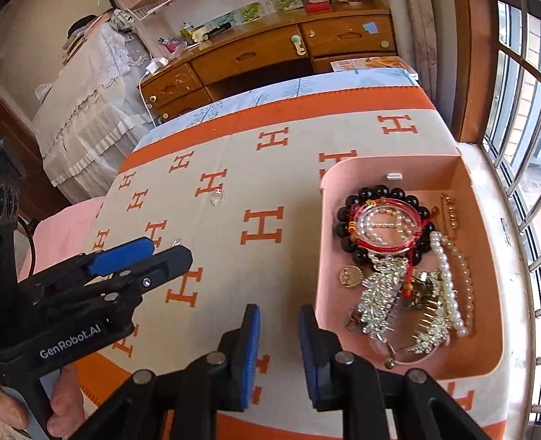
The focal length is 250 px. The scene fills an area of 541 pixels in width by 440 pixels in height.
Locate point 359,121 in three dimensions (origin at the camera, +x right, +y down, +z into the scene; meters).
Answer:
(0.120, -0.139, 0.301)

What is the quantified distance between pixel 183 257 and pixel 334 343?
105mm

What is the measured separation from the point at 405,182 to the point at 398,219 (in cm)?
4.1

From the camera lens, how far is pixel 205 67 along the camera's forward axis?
901 millimetres

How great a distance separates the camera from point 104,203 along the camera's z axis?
46.6 centimetres

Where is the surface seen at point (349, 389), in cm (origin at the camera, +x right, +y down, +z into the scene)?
(2.4, 5.0, 5.7)

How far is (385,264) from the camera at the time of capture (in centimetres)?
15.5

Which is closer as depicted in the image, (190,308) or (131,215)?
(190,308)

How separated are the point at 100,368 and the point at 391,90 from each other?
0.609m

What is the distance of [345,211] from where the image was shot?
213 millimetres

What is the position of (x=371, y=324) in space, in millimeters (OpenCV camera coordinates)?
(66, 67, 139)

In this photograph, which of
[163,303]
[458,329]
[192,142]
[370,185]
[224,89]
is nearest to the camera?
[458,329]

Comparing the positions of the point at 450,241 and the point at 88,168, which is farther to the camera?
the point at 88,168

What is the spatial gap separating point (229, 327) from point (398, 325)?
14.6cm

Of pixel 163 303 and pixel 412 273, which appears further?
pixel 163 303

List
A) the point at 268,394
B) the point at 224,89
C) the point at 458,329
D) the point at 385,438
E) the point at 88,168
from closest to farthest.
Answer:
the point at 385,438 → the point at 458,329 → the point at 268,394 → the point at 224,89 → the point at 88,168

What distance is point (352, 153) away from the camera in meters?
0.272

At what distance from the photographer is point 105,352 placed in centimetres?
24.0

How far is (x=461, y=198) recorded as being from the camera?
167 millimetres

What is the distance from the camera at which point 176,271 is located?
0.142 m

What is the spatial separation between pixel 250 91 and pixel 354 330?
1.622 ft

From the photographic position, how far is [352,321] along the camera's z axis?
16.7 centimetres

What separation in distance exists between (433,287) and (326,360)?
0.111 m
